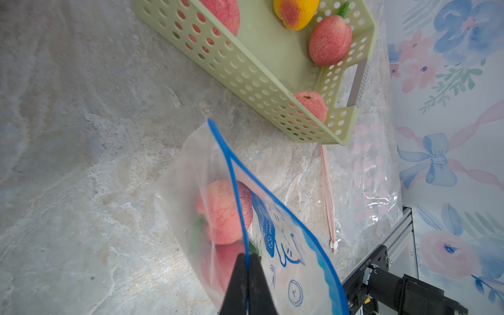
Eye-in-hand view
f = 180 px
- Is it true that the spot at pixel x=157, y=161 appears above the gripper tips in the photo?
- Yes
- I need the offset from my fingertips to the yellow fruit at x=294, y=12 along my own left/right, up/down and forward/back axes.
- Right 67 mm, then up 151 mm, then forward 252 mm
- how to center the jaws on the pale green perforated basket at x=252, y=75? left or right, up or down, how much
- Right 5 mm, then up 78 mm
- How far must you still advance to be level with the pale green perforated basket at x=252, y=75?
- Around 141 mm
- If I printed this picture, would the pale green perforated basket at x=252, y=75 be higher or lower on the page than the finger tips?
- Higher
